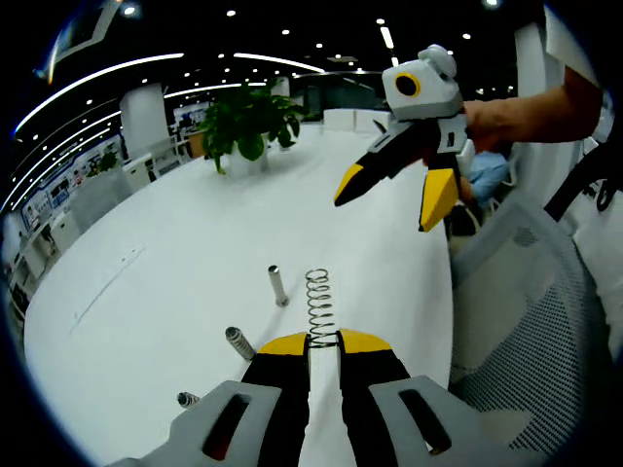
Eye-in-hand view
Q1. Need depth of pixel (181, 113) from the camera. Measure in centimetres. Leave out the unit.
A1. 406.5

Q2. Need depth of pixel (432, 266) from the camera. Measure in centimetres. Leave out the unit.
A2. 28.2

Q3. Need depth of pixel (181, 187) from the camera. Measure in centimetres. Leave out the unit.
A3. 62.3

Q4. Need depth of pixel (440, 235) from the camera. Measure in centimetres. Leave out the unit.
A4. 33.9

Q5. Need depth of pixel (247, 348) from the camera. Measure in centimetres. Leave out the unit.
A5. 17.2

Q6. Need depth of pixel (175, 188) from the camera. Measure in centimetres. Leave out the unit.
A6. 62.7

